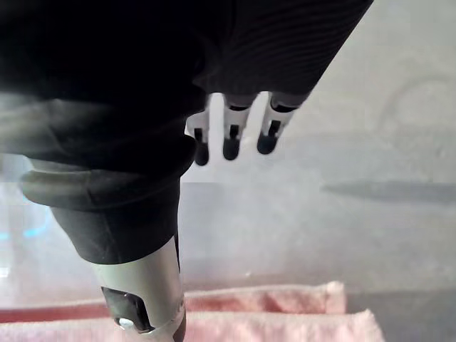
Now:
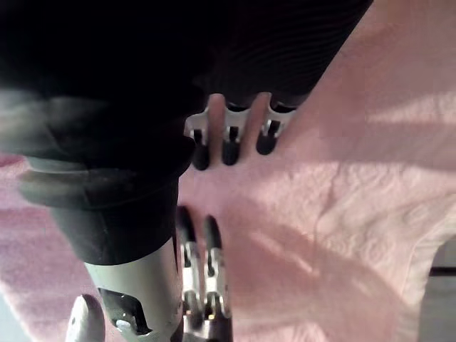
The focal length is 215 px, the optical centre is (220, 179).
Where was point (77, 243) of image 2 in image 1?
on the gripper
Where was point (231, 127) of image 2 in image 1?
on the gripper
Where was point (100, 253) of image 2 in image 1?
on the gripper
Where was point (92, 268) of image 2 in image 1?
on the gripper
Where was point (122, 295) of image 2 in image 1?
on the gripper
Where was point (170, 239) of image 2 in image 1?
on the gripper
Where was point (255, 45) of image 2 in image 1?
on the gripper
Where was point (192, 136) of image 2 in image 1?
on the gripper
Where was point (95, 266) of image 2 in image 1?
on the gripper
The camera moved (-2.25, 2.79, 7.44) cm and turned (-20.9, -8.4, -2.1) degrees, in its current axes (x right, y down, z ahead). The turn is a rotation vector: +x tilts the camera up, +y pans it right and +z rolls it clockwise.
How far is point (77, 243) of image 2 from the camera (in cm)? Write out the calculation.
Match in image 1: it moves with the camera, so can't triangulate
Depth ≈ 6.2 cm
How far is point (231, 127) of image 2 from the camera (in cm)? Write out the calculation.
Match in image 1: it moves with the camera, so can't triangulate
Depth ≈ 13.1 cm
